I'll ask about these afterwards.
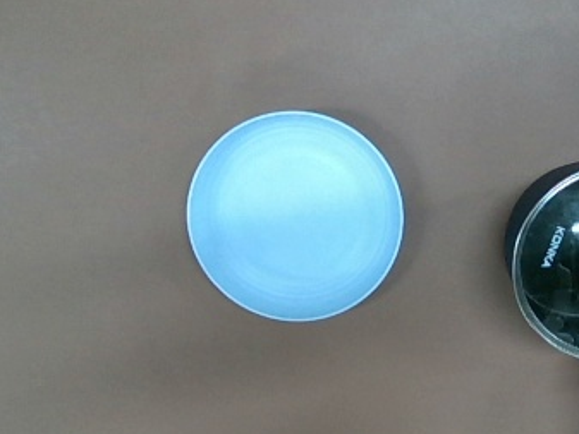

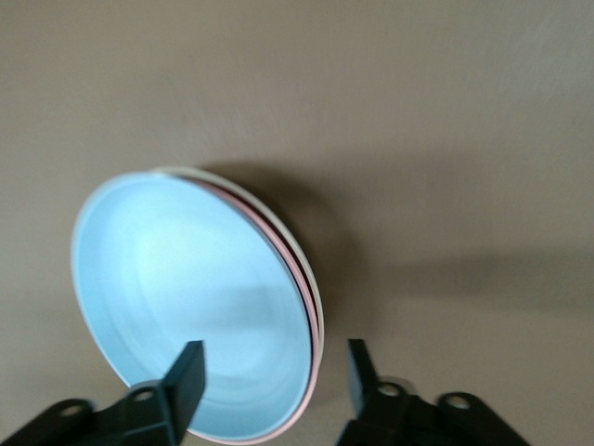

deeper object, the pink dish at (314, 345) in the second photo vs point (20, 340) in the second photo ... point (20, 340) in the second photo
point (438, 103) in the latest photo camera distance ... 187 millimetres
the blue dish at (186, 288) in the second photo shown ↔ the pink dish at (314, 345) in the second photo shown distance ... 104 millimetres
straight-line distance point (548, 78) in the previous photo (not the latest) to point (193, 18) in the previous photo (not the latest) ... 324 millimetres
